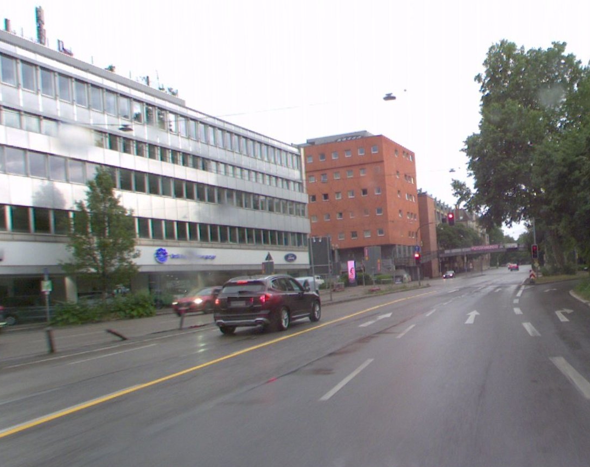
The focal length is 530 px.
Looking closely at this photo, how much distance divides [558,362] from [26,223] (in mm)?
44071

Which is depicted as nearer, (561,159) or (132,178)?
(561,159)

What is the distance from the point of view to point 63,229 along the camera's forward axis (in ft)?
149

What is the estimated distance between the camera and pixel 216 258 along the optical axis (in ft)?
170

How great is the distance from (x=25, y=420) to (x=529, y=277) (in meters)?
42.1

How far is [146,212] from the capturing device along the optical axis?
152 ft

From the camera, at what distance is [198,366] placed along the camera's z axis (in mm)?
10272

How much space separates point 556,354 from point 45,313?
128 ft

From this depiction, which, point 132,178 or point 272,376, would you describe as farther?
point 132,178

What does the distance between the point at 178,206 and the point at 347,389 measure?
1706 inches

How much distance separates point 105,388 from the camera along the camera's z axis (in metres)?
8.90

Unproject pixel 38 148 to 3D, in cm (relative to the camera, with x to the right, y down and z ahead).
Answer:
(-1483, -505, 4043)

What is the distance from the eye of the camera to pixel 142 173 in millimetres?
46953

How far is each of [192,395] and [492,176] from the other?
166 ft

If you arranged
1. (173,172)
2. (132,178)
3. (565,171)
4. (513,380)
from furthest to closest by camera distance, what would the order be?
(173,172) → (132,178) → (565,171) → (513,380)

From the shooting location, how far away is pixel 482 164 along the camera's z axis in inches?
2043

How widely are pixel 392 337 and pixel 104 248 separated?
29.1 meters

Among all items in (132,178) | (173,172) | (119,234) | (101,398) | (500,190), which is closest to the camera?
(101,398)

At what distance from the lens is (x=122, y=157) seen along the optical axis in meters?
45.5

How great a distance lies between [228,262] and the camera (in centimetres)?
5319

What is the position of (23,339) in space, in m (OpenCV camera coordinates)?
(-8.85, 3.75, 22.32)

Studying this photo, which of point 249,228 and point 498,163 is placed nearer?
point 498,163

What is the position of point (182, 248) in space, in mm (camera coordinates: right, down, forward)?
(-8382, 1341, 48872)
